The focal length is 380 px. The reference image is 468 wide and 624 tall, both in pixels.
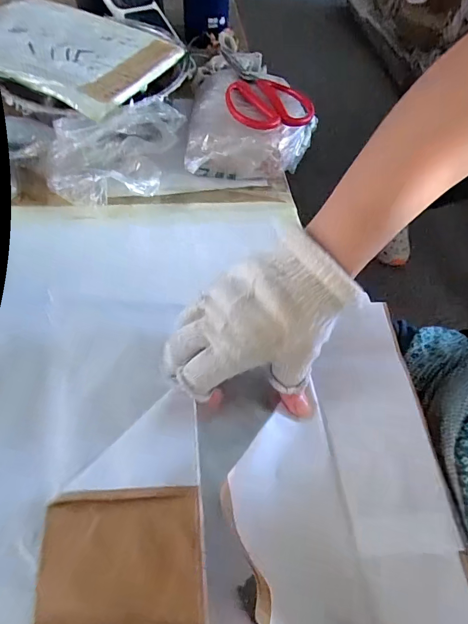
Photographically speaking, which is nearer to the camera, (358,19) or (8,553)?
(8,553)

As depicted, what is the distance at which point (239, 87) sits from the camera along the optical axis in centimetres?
45.8

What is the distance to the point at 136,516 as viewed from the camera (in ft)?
0.833

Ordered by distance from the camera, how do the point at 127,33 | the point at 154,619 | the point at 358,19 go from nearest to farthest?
the point at 154,619, the point at 127,33, the point at 358,19

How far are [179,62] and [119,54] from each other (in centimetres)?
7.8

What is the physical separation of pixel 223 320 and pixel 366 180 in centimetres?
14.4

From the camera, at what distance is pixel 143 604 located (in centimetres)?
22.7

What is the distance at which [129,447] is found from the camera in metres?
0.281

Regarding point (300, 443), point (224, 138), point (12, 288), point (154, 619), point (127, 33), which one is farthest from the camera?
point (127, 33)

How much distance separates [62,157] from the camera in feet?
1.362

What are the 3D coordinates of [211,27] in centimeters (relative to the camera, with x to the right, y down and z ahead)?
(-3.6, -45.2, 60.8)

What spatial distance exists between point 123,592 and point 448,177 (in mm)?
343

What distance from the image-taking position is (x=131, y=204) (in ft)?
1.429

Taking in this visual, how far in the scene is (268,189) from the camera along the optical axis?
46.4 centimetres

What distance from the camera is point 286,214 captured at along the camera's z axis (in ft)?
1.474

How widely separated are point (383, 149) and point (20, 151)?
36.1 centimetres

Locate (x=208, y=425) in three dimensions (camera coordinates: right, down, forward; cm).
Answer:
(-2.0, 8.9, 29.9)

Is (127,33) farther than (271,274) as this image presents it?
Yes

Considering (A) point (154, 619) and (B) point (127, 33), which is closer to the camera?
(A) point (154, 619)

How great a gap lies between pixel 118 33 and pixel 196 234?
0.284 meters

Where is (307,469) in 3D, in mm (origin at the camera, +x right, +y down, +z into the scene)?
(54, 115, 279)

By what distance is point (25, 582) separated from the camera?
22.8cm

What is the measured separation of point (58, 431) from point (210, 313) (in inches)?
5.54
